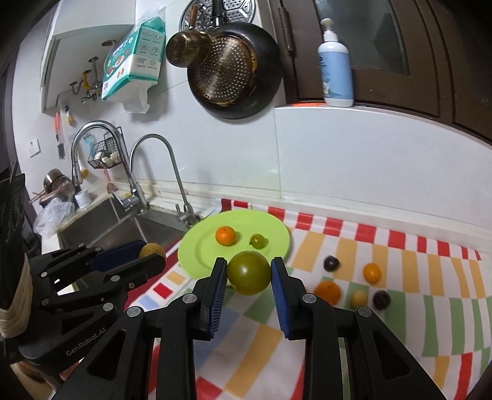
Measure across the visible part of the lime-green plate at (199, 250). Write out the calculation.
Physical size ≈ 22.1 cm
Opposite edges: (178, 253), (286, 227)
Apparent size = √((286 − 178)² + (253 − 227)²) = 111 px
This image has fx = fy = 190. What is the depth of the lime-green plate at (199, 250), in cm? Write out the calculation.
Depth = focal length × physical size / apparent size = 190 × 22.1 / 111 = 37.8 cm
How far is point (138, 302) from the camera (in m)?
0.267
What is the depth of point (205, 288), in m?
0.089
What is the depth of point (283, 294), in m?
0.083
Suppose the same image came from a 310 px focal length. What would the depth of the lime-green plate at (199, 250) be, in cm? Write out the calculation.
Depth = focal length × physical size / apparent size = 310 × 22.1 / 111 = 61.7 cm
